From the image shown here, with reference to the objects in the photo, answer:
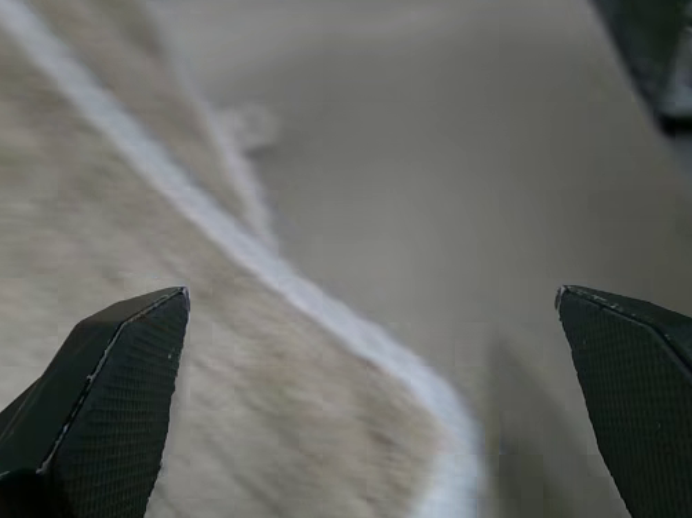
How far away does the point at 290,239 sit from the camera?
145 mm

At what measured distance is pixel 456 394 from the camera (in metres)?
0.110

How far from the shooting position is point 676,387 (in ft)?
0.229

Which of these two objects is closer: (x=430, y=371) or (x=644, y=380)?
(x=644, y=380)

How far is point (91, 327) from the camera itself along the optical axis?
74 millimetres

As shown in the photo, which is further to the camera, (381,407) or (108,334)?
(381,407)

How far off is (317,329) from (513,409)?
4.4 centimetres

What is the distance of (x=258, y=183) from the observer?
162 millimetres

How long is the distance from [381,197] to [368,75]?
0.072 m

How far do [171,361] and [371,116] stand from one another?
12.2cm

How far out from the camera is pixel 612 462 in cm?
8.7

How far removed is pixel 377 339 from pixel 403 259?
26 mm

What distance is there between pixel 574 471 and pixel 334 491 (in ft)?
0.141

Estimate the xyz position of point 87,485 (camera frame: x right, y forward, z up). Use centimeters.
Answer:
(-3.0, 6.2, -2.7)

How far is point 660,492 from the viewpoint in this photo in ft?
0.238

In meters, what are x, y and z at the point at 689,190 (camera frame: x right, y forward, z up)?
(0.086, 0.139, 0.017)

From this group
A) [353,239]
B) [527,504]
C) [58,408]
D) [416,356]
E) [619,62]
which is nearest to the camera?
[58,408]

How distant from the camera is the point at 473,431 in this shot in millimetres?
105

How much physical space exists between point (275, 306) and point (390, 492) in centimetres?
4.9

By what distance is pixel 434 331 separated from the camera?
12.1 cm

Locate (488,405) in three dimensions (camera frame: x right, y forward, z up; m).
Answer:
(0.028, 0.108, -0.029)

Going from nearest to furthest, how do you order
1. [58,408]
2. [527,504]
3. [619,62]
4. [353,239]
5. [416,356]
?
[58,408], [527,504], [416,356], [353,239], [619,62]

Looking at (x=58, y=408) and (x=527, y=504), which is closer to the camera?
(x=58, y=408)
